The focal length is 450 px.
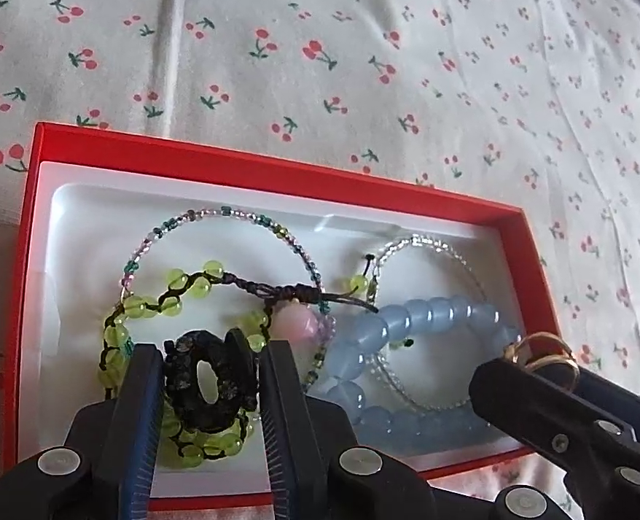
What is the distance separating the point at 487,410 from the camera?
0.154 m

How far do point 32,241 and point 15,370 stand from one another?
0.117ft

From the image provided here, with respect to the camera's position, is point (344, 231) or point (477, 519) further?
point (344, 231)

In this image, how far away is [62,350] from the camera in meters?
0.118

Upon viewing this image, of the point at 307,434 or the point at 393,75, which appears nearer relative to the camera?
the point at 307,434

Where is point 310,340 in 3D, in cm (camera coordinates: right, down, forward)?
(-0.2, 2.3, 15.3)

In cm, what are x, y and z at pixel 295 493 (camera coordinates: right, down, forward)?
(-0.2, 3.6, 7.6)

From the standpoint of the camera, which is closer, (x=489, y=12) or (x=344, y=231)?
(x=344, y=231)

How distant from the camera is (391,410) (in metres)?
0.161

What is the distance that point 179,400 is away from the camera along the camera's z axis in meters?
0.114

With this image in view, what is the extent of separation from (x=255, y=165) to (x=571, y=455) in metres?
0.120

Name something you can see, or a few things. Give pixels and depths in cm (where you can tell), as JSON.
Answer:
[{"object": "black ring", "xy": [195, 399]}, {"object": "green bead bracelet", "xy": [143, 304]}, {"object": "pale blue bead bracelet", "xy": [406, 326]}, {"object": "red box", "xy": [268, 165], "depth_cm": 15.2}]

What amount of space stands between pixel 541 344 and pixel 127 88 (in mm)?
191

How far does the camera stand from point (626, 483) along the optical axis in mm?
94

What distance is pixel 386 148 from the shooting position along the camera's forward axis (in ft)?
0.837

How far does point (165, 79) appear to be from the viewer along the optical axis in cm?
20.8

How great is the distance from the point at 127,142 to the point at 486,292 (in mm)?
143

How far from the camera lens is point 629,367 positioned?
11.26 inches
